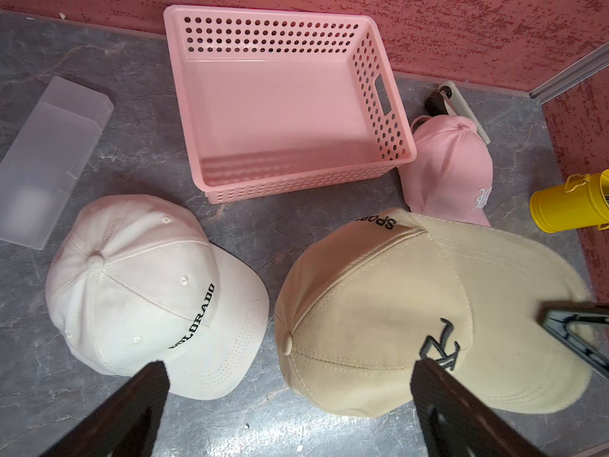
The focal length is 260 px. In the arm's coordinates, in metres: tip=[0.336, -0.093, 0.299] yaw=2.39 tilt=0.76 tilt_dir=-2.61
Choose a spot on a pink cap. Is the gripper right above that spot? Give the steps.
Pink cap: pixel (449, 166)
Going straight down, the gripper lands at: (238, 318)
Offset right in the picture ≈ 0.316 m
Offset up in the picture ≈ 0.214 m
Picture right, in the arm's axes = (cos(yaw), sin(yaw)) = (cos(2.39), sin(2.39)) = (-0.731, 0.683)
Picture up, in the arm's axes = (-sin(yaw), cos(yaw)) = (-0.683, -0.731)
Move = offset right * picture right + offset up * picture up = 0.316 * (-0.731, 0.683) + 0.214 * (-0.683, -0.731) = (-0.377, 0.059) m
New position = tip + move = (0.336, -0.093) + (-0.377, 0.059) = (-0.041, -0.034) m
Distance to move = sqrt((-0.377)^2 + 0.059^2) = 0.382 m
Lined up (within 0.02 m)? 0.382 >= 0.02, so no
